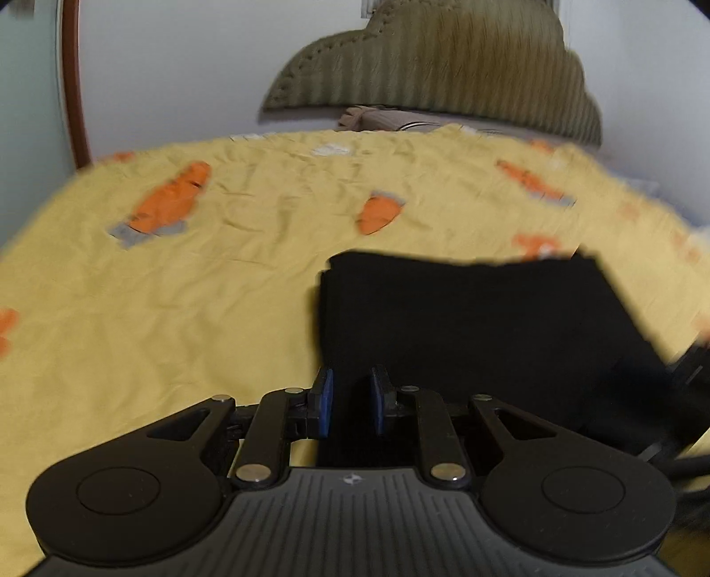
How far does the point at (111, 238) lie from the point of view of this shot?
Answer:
28.1 cm, roughly.
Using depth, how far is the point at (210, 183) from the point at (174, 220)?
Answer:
The distance is about 10.6 cm.
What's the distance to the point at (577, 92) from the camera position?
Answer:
The camera is 133.1 cm from the point at (577, 92).
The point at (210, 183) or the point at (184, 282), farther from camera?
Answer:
The point at (210, 183), by depth.
